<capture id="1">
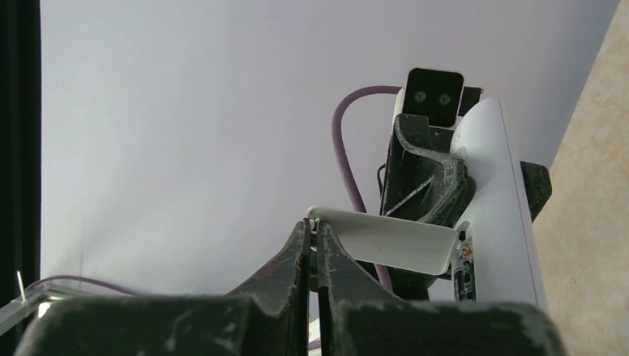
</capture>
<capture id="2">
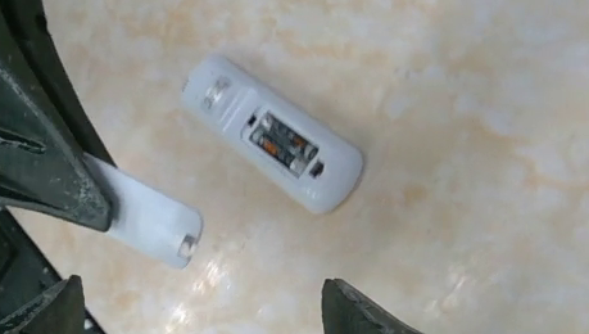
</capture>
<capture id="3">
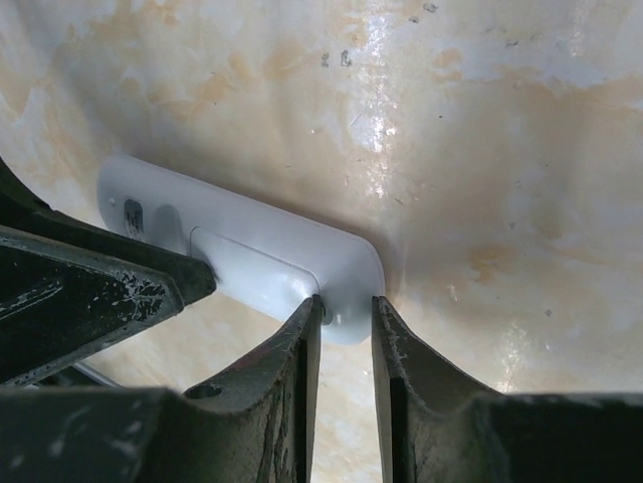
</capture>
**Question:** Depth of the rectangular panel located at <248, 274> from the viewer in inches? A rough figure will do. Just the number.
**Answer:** 6

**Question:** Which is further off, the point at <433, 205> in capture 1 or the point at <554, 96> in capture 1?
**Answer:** point at <554, 96> in capture 1

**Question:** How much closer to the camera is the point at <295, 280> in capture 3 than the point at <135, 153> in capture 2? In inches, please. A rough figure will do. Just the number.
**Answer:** 11

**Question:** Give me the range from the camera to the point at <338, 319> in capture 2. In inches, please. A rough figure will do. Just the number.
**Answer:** 5

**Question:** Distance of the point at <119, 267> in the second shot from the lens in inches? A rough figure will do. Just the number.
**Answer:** 16

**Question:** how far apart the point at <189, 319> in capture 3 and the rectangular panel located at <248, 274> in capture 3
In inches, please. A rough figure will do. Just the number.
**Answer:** 4

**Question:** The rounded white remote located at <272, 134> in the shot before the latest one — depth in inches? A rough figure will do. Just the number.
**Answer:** 14

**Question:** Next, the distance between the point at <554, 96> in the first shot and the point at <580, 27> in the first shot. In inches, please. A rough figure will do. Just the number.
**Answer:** 4

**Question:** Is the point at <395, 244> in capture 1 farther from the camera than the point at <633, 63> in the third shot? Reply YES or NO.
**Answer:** YES.

